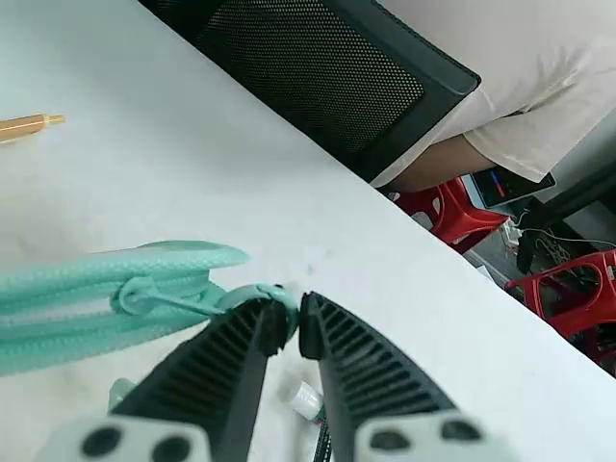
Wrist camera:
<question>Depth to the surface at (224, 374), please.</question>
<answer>9.2 cm</answer>
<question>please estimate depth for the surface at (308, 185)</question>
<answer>42.7 cm</answer>
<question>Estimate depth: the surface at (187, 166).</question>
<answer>36.5 cm</answer>
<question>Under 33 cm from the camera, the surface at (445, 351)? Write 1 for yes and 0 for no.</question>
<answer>0</answer>
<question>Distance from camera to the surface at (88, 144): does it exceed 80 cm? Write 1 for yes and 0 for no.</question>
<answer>0</answer>
